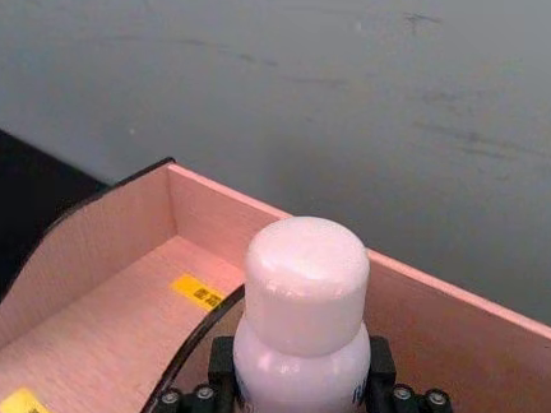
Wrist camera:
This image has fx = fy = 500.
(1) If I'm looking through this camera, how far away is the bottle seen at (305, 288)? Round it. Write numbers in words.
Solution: Twelve centimetres.
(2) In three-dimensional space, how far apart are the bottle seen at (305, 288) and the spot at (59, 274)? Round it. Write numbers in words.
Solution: Twenty centimetres.
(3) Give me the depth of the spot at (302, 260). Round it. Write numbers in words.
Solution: Thirteen centimetres.
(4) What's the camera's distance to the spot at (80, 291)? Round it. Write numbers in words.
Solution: Twenty-nine centimetres.
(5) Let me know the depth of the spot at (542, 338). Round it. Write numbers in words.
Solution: Nineteen centimetres.
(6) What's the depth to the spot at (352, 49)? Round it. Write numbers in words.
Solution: Thirty centimetres.
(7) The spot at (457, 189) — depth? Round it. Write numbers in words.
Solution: Thirty centimetres.
